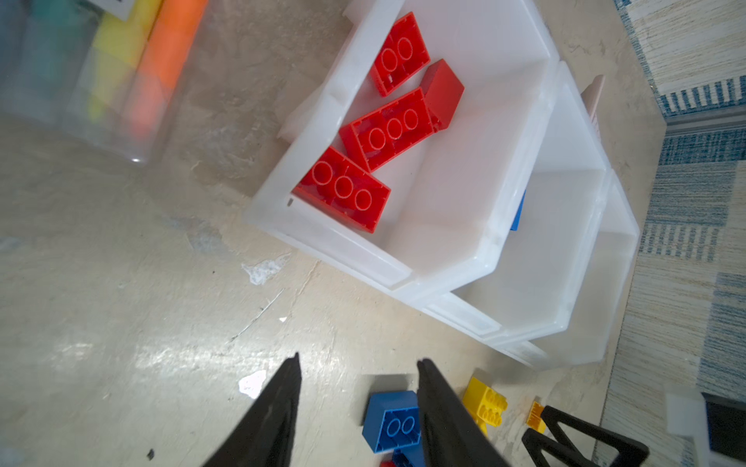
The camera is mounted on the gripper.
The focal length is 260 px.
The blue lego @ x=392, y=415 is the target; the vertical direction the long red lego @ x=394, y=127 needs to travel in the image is down.
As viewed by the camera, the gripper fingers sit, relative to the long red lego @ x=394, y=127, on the left.
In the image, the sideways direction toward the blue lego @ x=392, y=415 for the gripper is right.
